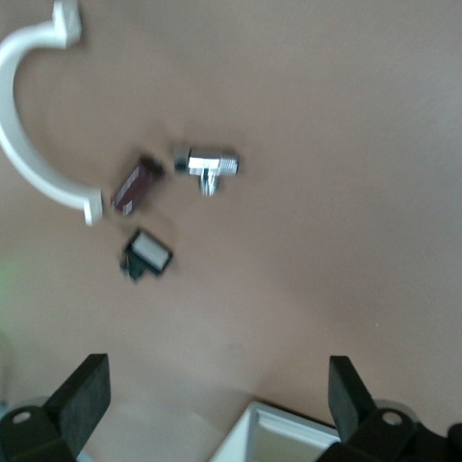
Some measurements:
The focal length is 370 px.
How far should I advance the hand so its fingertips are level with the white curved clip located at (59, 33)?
Approximately 148 mm
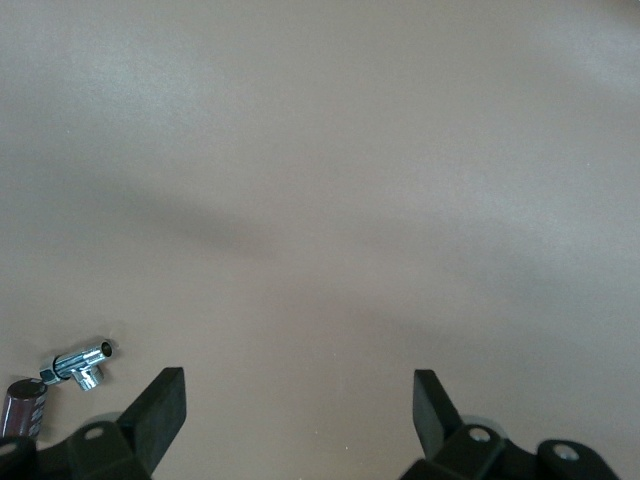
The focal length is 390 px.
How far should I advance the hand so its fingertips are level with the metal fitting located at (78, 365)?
Approximately 174 mm
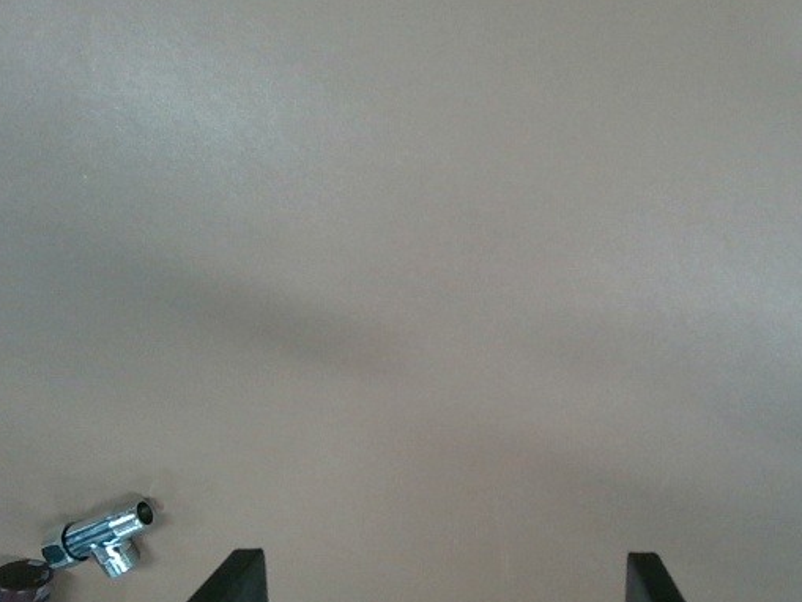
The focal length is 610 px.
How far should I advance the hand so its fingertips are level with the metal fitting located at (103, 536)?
Approximately 181 mm
